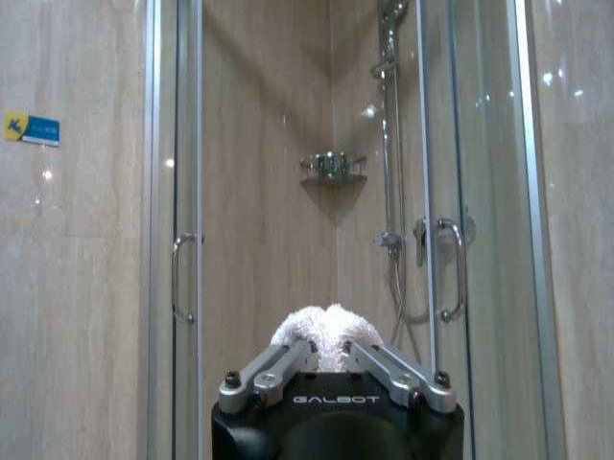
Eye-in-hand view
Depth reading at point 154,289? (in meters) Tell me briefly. Point 154,289 sits 1.051 m from the camera.
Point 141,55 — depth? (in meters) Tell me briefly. The depth of point 141,55 is 1.115 m.
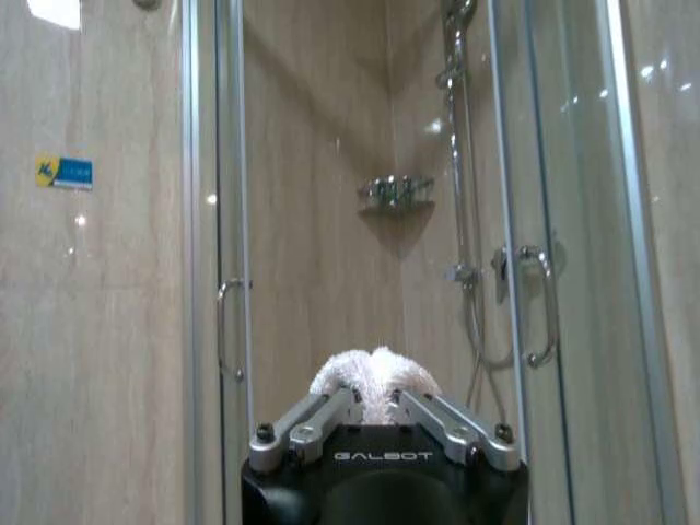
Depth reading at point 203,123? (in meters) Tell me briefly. Point 203,123 sits 1.139 m from the camera.
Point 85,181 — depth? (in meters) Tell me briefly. The depth of point 85,181 is 0.993 m.
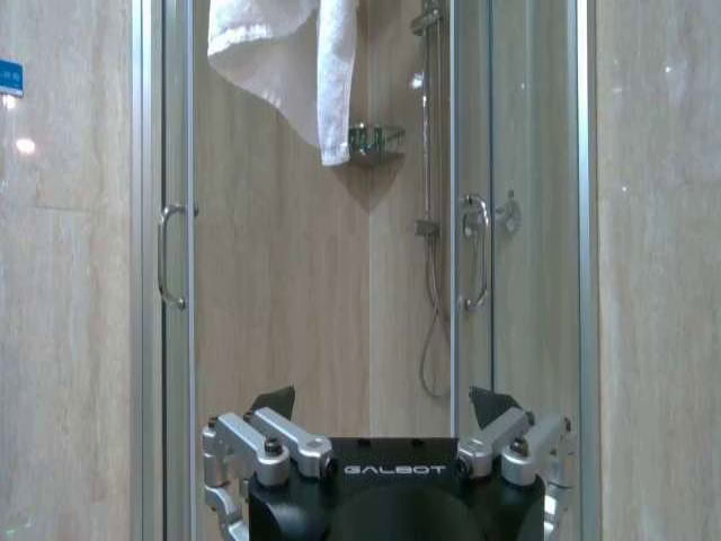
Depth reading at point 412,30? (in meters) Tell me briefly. Point 412,30 sits 1.314 m from the camera.
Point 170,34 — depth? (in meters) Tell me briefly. The depth of point 170,34 is 0.771 m.
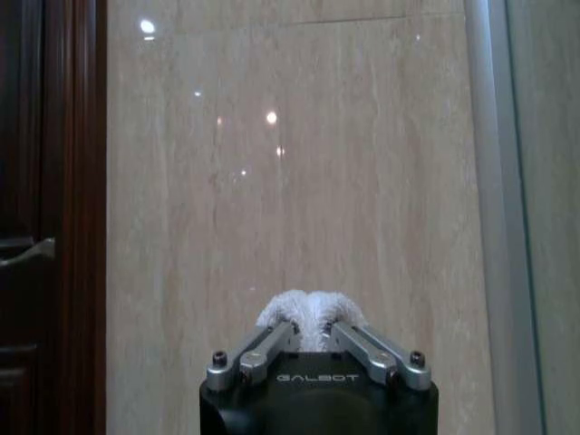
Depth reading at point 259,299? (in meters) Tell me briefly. Point 259,299 sits 0.383 m from the camera.
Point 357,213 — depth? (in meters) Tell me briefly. The depth of point 357,213 is 0.385 m.
